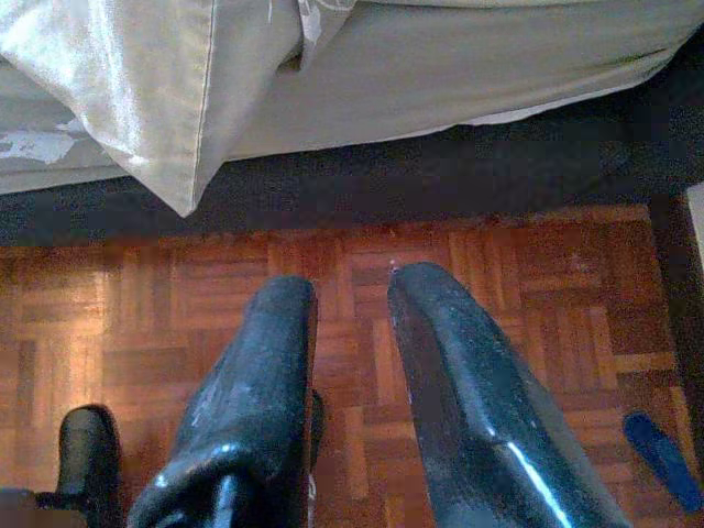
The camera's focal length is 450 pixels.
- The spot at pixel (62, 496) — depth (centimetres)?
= 57.8
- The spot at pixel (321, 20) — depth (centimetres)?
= 24.2
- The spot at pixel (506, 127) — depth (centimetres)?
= 49.1
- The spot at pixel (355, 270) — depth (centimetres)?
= 73.3
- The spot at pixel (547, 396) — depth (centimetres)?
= 6.2
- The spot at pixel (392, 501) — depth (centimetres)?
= 67.9
